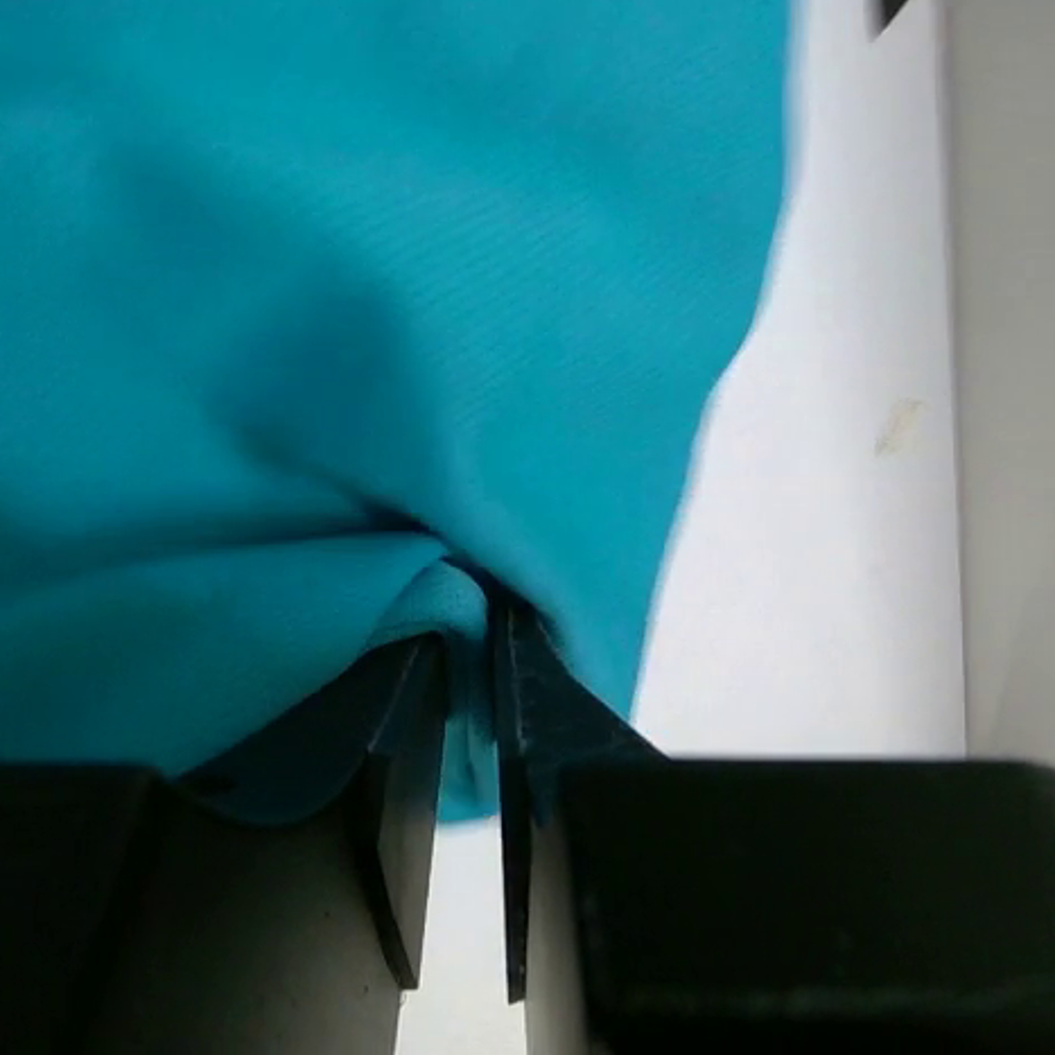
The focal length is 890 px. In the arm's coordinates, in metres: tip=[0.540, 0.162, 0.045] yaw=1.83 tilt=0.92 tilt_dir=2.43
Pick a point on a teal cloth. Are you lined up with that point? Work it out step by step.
Teal cloth: pixel (251, 310)
Going straight down, the gripper lands at: (359, 566)
Offset right in the picture ~ -0.024 m
Offset up in the picture ~ 0.053 m
Picture right, in the arm's axes = (cos(yaw), sin(yaw)) = (cos(1.83), sin(1.83)) = (-0.256, 0.967)
Picture up, in the arm's axes = (-sin(yaw), cos(yaw)) = (-0.967, -0.256)
Move = offset right * picture right + offset up * picture up = -0.024 * (-0.256, 0.967) + 0.053 * (-0.967, -0.256) = (-0.045, -0.037) m
New position = tip + move = (0.540, 0.162) + (-0.045, -0.037) = (0.495, 0.125) m
Distance to move = sqrt((-0.045)**2 + (-0.037)**2) = 0.058 m
Lined up (within 0.02 m)? 0.058 >= 0.02, so no
